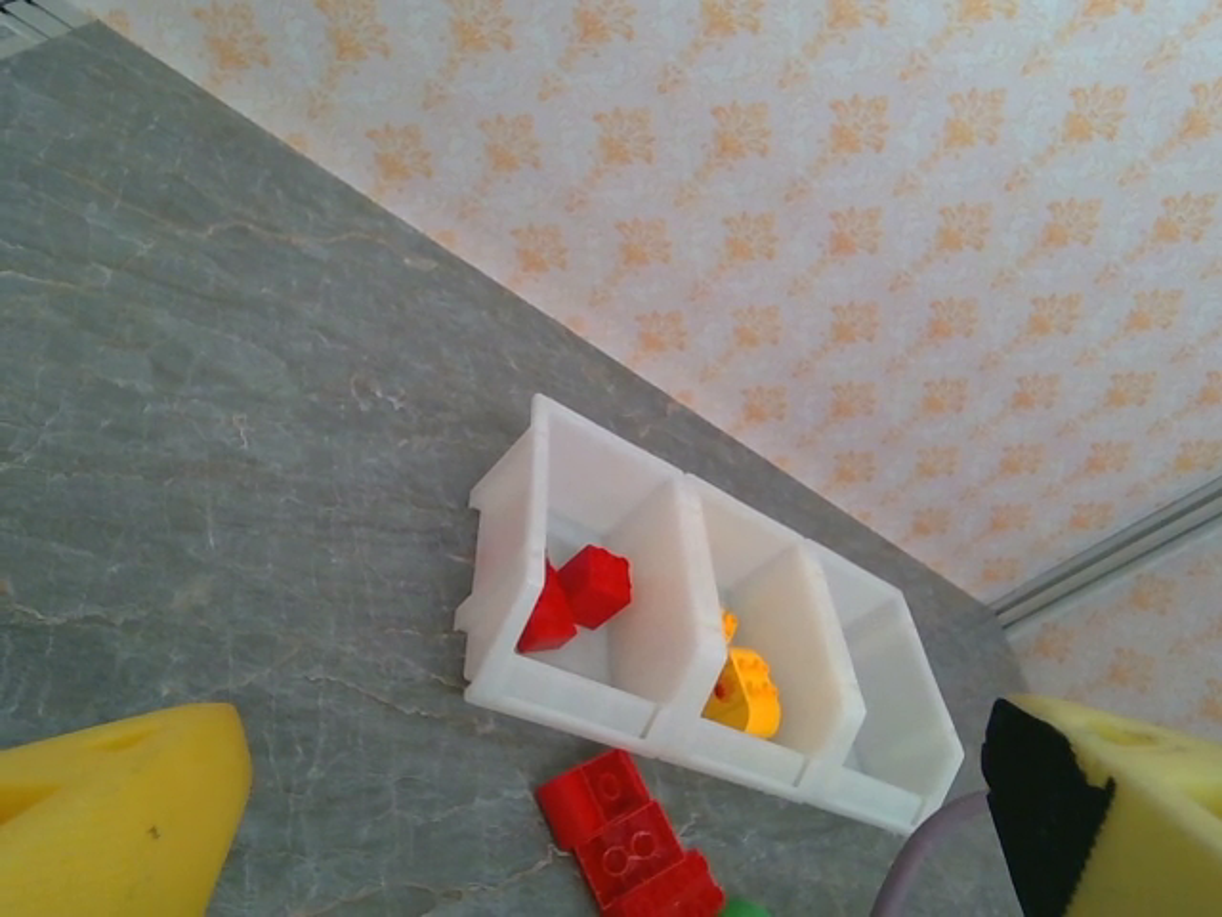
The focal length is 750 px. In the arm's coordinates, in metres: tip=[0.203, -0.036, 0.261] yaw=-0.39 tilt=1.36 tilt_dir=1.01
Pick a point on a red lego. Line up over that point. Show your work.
Red lego: at (596, 581)
Spot straight below the gripper: below the picture
Gap right in the picture ≈ 0.155 m
Gap up in the picture ≈ 0.240 m
Picture right, in the arm's axes = (cos(yaw), sin(yaw)) = (cos(-0.39), sin(-0.39)) = (0.925, -0.380)
Picture up, in the arm's axes = (-sin(yaw), cos(yaw)) = (0.380, 0.925)
Move = gap right * picture right + gap up * picture up = 0.155 * (0.925, -0.380) + 0.240 * (0.380, 0.925) = (0.235, 0.163) m
Goal = tip + move = (0.203, -0.036) + (0.235, 0.163) = (0.438, 0.127) m
Length of the move = sqrt(0.235^2 + 0.163^2) = 0.286 m
Already lined up (within 0.02 m)? 0.286 >= 0.02, so no
